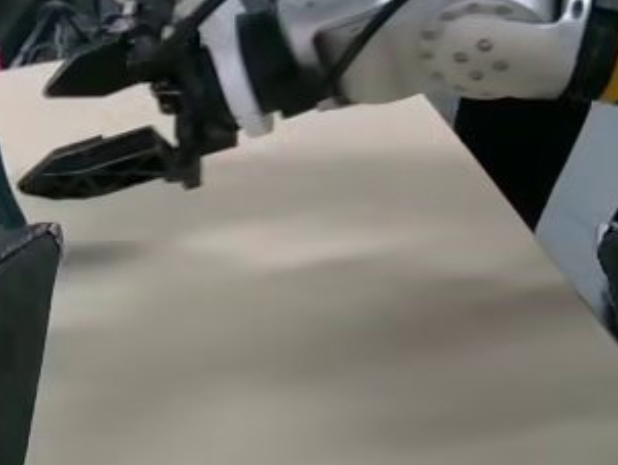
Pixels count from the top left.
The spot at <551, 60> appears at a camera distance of 33.1 centimetres.
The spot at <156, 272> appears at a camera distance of 40.9 centimetres.
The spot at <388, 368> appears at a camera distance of 34.7 centimetres.
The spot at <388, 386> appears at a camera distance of 34.0 centimetres.
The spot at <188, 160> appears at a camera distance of 37.8 centimetres.
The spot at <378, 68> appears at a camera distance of 34.1 centimetres.
